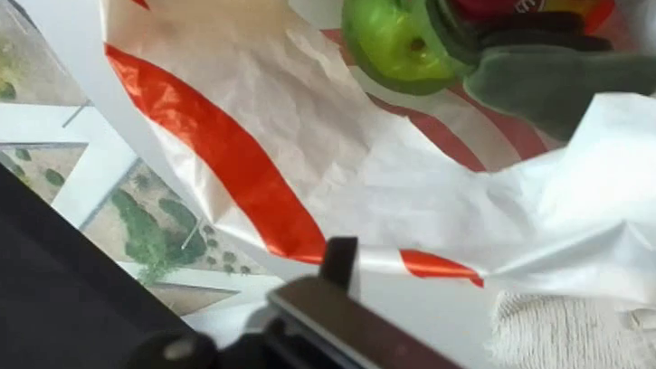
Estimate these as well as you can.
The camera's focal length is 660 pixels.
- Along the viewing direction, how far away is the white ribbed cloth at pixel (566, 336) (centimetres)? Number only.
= 52.4
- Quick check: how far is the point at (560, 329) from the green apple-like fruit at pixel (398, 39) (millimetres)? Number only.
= 319
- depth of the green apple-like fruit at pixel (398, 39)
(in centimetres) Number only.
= 32.6
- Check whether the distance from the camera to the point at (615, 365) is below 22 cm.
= No.
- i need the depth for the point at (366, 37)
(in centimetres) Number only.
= 33.4
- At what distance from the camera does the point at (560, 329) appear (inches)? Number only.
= 20.8
